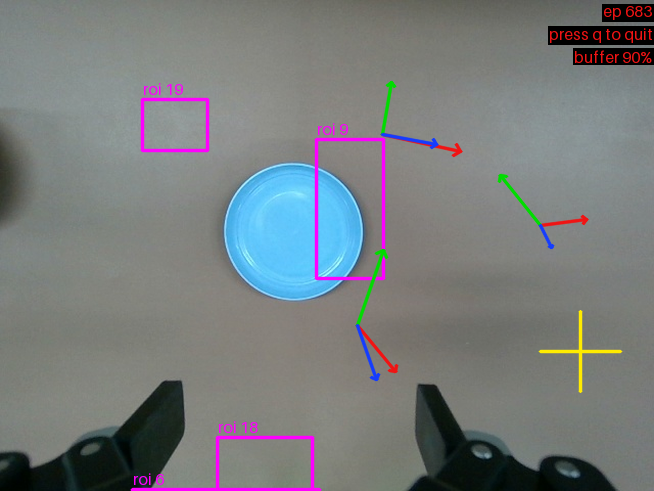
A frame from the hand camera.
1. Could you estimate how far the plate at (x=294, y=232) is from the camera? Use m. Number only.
0.587
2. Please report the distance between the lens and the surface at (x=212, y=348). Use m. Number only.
0.612
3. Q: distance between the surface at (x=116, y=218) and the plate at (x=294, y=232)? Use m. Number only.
0.265
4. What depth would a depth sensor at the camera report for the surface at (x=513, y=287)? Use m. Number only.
0.608
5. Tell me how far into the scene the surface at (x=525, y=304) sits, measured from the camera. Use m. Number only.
0.612
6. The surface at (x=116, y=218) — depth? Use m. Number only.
0.584
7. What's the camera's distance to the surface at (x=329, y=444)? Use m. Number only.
0.633
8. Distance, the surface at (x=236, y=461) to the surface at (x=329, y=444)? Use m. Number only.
0.153
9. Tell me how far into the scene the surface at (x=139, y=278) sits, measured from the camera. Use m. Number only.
0.596
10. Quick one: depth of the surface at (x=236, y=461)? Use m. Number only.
0.635
